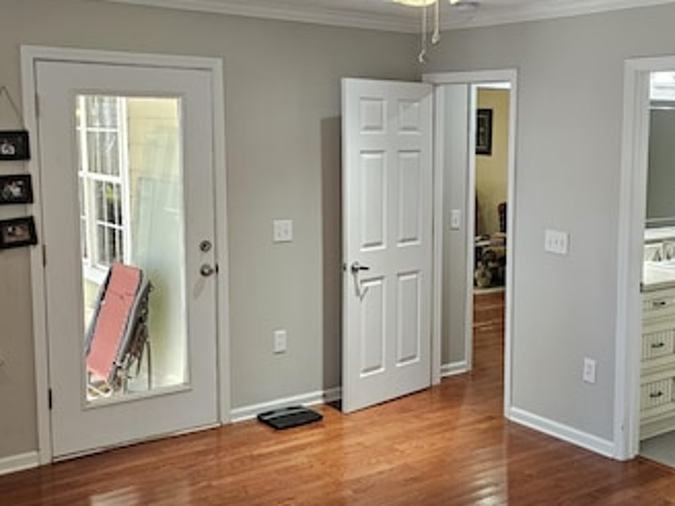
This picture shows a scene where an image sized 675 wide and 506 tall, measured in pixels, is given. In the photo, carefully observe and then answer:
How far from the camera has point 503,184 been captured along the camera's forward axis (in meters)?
9.46

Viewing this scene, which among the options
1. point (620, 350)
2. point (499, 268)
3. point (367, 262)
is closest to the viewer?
point (620, 350)

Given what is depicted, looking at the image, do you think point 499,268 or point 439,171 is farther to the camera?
point 499,268

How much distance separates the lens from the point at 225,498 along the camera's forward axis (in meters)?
4.05

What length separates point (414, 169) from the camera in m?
5.30

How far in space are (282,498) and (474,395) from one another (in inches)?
72.5

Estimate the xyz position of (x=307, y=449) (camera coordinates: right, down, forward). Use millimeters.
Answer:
(-145, 1017, 4618)

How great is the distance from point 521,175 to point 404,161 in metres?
0.78

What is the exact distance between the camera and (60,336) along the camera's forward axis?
4477 millimetres

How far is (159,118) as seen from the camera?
470 centimetres

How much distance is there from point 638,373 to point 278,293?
2059mm

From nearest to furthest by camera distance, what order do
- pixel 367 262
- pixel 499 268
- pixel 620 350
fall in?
pixel 620 350
pixel 367 262
pixel 499 268

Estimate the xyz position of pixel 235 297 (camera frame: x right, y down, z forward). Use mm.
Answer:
(-549, 244, 4980)

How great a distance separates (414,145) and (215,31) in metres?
1.32

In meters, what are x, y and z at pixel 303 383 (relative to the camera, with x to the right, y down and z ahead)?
(-0.19, 0.77, 5.29)

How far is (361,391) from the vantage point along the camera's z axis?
5.21 meters

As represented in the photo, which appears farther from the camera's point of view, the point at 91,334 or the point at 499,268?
the point at 499,268

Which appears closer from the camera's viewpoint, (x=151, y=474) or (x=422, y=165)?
(x=151, y=474)

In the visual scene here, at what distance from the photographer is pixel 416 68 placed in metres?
5.50

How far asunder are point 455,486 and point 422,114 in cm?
228

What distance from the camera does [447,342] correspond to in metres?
5.93

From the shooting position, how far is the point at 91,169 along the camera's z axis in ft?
14.9

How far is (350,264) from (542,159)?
49.0 inches
